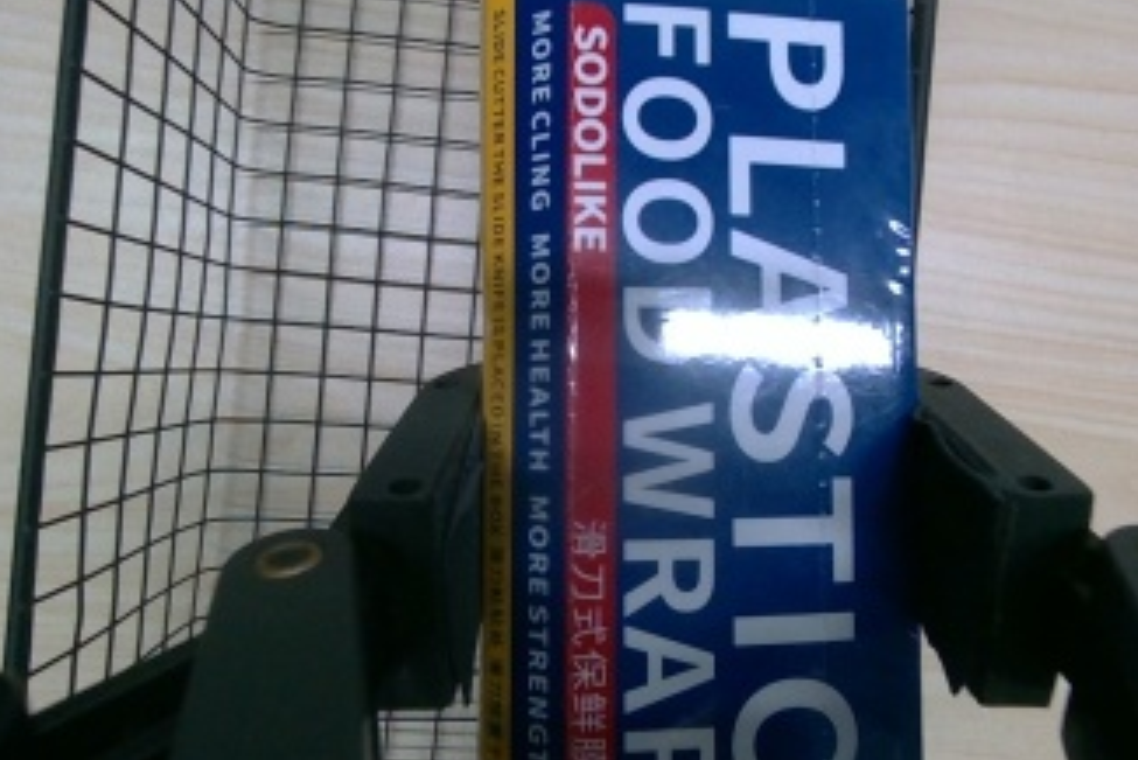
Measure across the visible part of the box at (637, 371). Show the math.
True size ≈ 4.9 cm
Endpoints: (488, 371), (912, 371)
Size in pixels = 912 − 488 = 424 px
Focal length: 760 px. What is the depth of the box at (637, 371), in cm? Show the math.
Distance from the camera = focal length × true size / size in pixels = 760 × 4.9 / 424 = 8.8 cm
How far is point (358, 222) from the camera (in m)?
0.202
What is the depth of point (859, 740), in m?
0.084
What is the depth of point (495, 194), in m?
0.088
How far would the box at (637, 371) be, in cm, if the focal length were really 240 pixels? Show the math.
Distance from the camera = focal length × true size / size in pixels = 240 × 4.9 / 424 = 2.8 cm
